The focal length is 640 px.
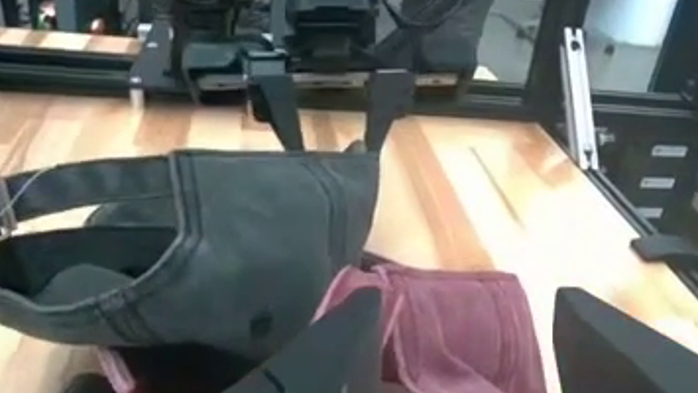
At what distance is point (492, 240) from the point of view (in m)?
0.476

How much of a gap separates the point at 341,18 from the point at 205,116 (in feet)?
0.895

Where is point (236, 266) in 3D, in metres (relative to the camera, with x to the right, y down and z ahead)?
(-0.040, 0.026, 0.239)

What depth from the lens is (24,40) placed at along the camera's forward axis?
75.0 centimetres

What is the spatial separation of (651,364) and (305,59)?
0.355m

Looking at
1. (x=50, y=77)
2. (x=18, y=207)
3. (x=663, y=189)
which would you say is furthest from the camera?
(x=663, y=189)

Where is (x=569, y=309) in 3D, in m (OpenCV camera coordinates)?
(0.034, 0.017, 0.095)

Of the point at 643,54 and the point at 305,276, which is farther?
the point at 643,54

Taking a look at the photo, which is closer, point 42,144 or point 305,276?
point 305,276

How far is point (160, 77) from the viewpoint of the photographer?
2.075 ft

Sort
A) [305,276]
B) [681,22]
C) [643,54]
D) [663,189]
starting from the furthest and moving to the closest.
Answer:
[643,54] → [681,22] → [663,189] → [305,276]

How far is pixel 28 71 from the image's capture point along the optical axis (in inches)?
24.70

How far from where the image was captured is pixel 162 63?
660 mm

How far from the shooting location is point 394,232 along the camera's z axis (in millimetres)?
472

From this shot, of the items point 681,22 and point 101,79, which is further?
point 681,22

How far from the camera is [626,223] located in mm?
519

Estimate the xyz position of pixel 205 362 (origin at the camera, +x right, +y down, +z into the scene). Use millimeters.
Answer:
(-53, 62, 243)

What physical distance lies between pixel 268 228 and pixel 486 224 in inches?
11.04

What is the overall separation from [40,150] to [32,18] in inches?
83.89

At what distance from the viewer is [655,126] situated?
2.344ft

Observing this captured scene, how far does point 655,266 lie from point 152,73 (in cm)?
48.7

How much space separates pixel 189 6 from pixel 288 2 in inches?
9.52

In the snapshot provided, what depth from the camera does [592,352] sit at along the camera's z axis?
0.280 feet
